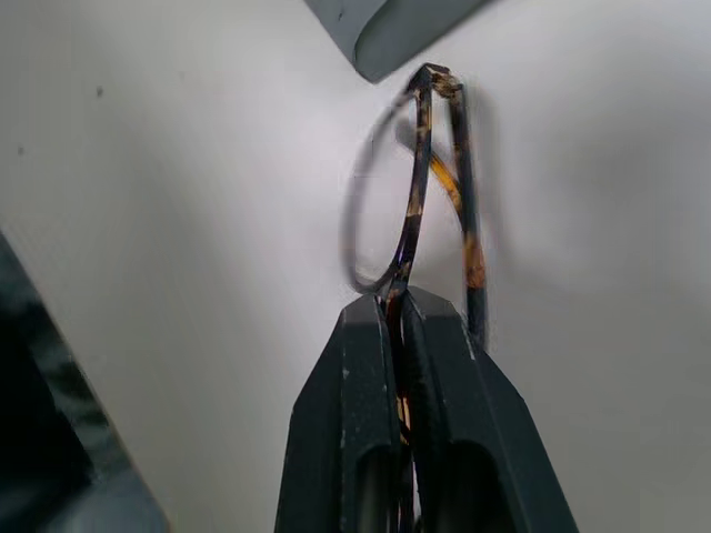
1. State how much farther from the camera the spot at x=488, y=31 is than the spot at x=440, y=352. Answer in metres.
0.072 m
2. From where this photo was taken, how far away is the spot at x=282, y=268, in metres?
0.138 m
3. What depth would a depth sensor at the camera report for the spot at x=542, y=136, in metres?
0.129 m
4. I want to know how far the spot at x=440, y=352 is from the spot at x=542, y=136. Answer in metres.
0.090 m
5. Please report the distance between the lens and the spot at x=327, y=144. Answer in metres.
0.145 m
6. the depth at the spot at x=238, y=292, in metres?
0.139 m
